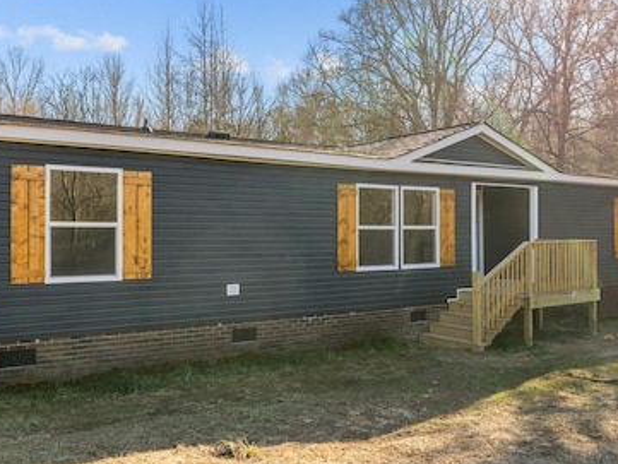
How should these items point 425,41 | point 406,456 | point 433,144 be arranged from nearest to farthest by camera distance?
point 406,456 < point 433,144 < point 425,41

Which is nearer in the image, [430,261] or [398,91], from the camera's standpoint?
[430,261]

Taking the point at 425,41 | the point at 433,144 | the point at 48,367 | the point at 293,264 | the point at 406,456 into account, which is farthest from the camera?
the point at 425,41

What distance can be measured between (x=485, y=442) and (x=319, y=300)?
409 cm

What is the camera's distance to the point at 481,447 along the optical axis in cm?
473

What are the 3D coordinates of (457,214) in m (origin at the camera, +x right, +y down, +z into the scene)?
(2.63, -0.31, 10.33)

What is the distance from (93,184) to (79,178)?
0.71m

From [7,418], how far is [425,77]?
17.6 metres

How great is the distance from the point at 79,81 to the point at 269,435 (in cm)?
2093

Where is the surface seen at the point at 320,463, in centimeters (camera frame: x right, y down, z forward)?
(8, 175, 425)

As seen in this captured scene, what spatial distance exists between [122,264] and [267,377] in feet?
7.59

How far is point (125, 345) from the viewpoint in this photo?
6795 millimetres

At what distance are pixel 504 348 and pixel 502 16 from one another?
14.8m

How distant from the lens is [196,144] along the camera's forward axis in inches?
284

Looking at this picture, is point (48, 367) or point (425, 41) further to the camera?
point (425, 41)

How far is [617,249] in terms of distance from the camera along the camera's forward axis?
42.3ft

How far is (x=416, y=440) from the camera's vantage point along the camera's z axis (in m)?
4.87

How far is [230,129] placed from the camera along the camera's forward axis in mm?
21798

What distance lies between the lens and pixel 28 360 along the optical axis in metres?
6.09

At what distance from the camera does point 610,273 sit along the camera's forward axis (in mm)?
12749

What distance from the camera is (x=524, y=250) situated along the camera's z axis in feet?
31.6

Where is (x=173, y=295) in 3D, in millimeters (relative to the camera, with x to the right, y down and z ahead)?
(-1800, 838, 7192)

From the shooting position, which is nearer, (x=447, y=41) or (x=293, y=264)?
(x=293, y=264)
